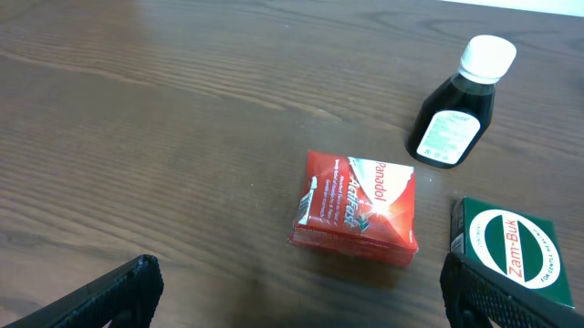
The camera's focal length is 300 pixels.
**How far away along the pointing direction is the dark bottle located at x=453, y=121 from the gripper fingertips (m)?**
about 0.152 m

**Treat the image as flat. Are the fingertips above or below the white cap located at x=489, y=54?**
below

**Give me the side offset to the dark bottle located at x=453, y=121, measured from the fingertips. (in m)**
right: 0.125 m

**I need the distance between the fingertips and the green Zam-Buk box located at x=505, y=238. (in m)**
about 0.180 m

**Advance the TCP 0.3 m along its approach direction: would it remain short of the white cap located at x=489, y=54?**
nope

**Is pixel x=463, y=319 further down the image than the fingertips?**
yep

